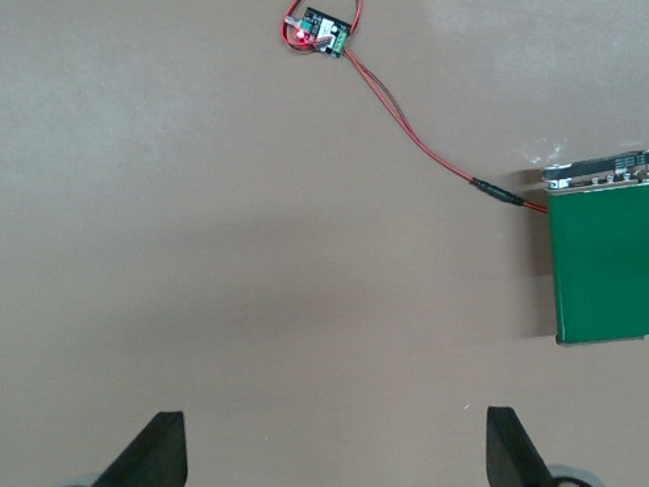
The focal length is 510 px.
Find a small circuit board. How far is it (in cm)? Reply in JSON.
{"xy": [321, 28], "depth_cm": 51.5}
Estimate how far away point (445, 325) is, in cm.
58.0
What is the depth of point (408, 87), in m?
0.529
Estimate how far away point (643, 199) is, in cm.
46.7
